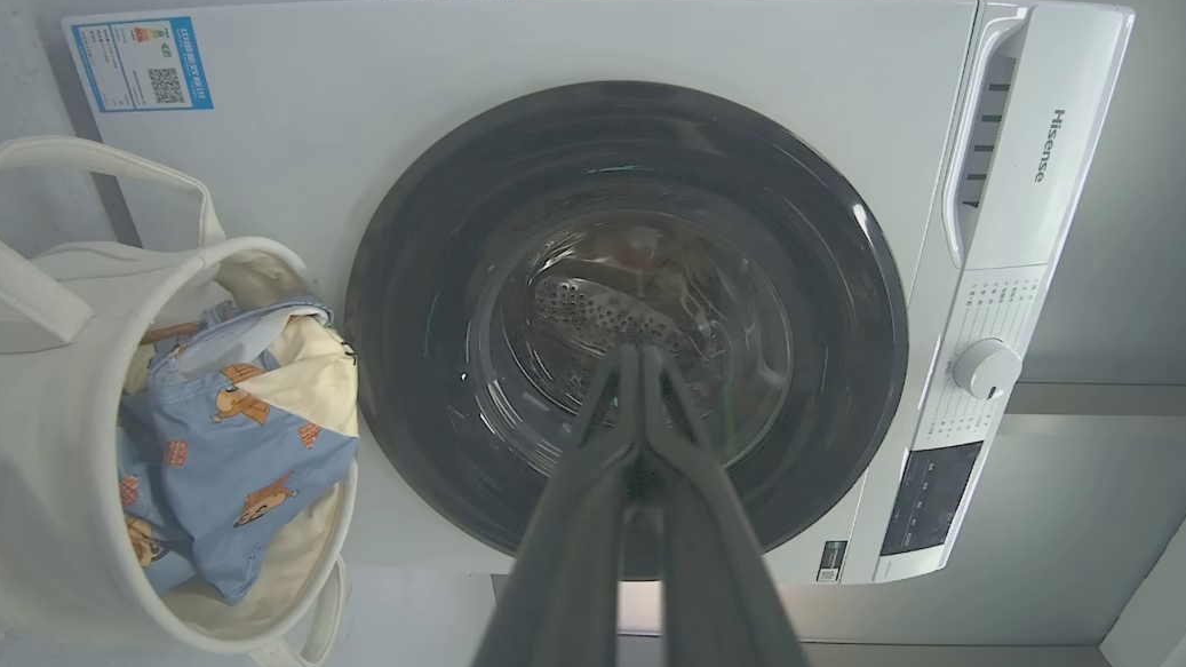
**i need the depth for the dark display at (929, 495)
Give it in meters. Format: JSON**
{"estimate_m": 0.600}

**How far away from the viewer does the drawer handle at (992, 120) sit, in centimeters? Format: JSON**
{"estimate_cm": 43.1}

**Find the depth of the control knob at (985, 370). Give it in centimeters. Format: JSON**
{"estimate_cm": 50.4}

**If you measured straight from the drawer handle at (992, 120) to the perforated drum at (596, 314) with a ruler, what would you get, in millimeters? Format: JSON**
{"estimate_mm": 372}

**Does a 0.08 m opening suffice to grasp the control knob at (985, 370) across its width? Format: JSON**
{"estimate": true}

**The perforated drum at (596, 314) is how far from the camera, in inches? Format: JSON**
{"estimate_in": 21.7}

